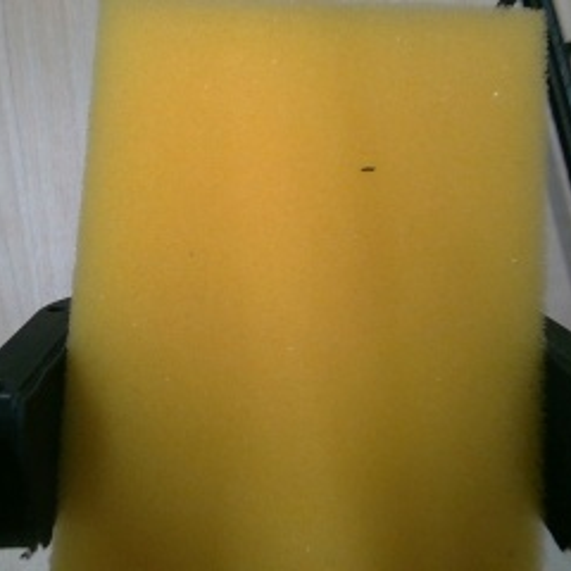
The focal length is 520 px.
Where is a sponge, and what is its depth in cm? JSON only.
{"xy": [312, 286], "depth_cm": 7.1}
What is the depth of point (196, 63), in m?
0.073
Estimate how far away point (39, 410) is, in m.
0.067
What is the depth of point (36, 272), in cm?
16.8
